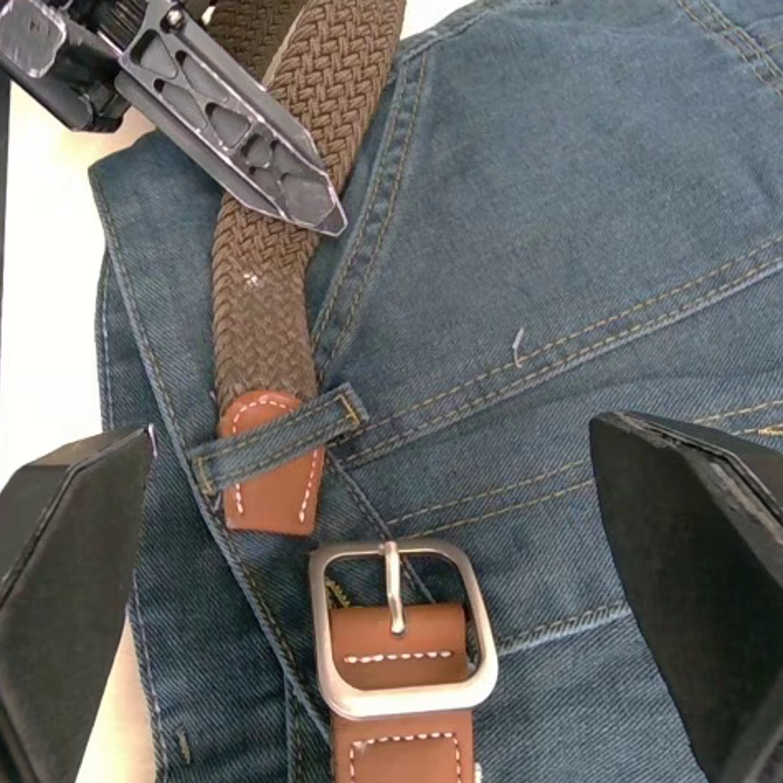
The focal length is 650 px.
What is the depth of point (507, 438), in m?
0.173
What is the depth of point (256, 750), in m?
0.146
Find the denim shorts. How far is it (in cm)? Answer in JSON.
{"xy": [613, 199], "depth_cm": 19.8}
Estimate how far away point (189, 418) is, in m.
0.175
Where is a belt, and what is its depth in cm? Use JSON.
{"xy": [402, 684], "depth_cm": 13.7}
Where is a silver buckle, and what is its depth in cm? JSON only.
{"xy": [354, 702], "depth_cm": 12.9}
